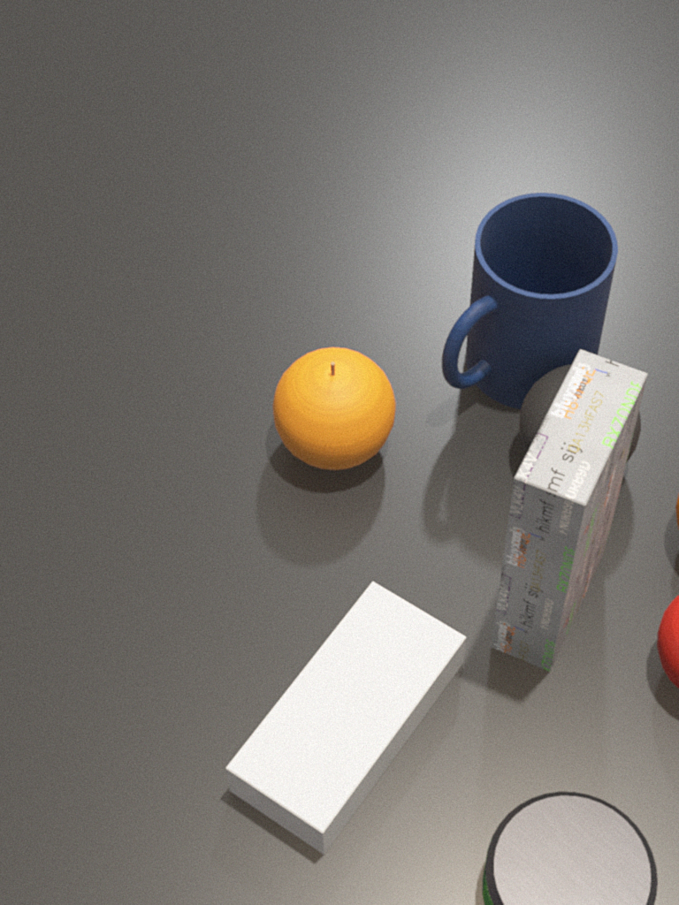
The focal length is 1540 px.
- Estimate depth: the mug seen at x=524, y=322. (Unit: centimeters)
- That's 89.5 centimeters.
- Estimate depth: the box seen at x=565, y=506. (Unit: centimeters)
- That's 72.6 centimeters.
- Estimate depth: pixel x=335, y=460. (Unit: centimeters)
- That's 90.3 centimeters.
- Estimate depth: pixel x=494, y=538. (Unit: centimeters)
- That's 90.9 centimeters.
